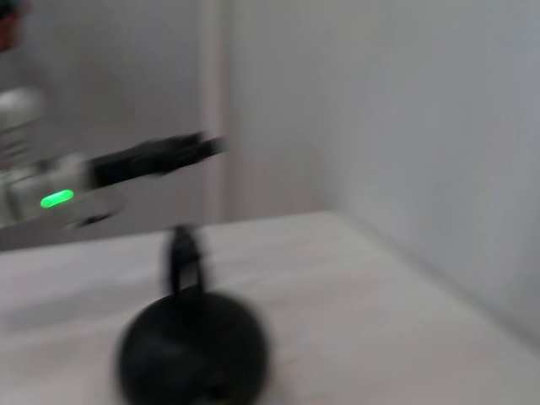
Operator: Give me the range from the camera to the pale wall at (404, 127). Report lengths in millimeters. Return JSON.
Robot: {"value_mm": 663}
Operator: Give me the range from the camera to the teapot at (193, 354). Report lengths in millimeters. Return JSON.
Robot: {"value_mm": 387}
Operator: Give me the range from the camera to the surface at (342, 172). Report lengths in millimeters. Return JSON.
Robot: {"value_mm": 833}
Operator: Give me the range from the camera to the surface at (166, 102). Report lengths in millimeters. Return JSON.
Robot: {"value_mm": 1505}
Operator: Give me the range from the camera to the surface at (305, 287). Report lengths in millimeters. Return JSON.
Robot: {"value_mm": 655}
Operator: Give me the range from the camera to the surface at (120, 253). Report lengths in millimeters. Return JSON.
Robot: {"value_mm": 771}
